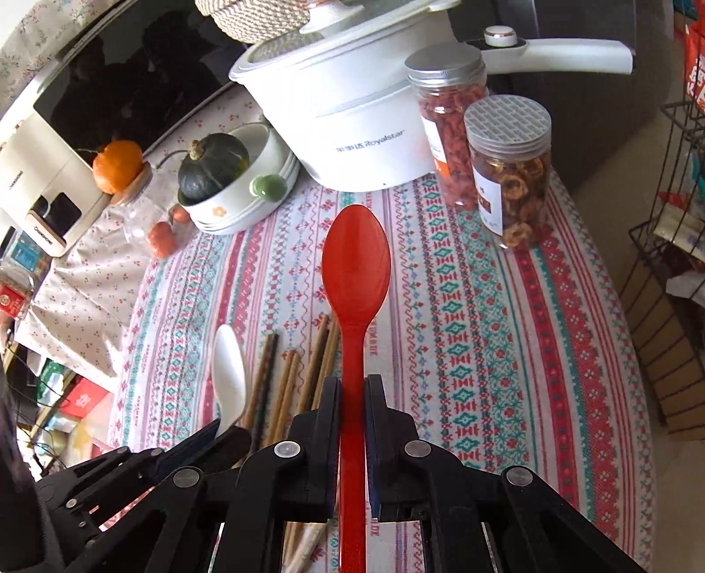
(1) Quick one: depth of point (398, 489)? (in inches)
Solution: 2.6 inches
(2) Quick one: depth of point (423, 55)? (in inches)
Solution: 7.6 inches
(3) Quick one: depth of the red spoon seen at (355, 260)? (in inches)
Solution: 4.7 inches
(4) Quick one: depth of point (142, 331)? (in inches)
Solution: 15.8 inches
(5) Quick one: depth of point (487, 422)? (in inches)
Solution: 8.0 inches
(6) Quick one: depth of point (401, 53)? (in inches)
Solution: 8.0 inches
(7) What is the distance between point (421, 165) and the red spoon seen at (355, 260), measured point to point? (in inches)
Solution: 9.1 inches
(8) How far is point (398, 489) from point (320, 371)? (in inches)
Solution: 8.2 inches
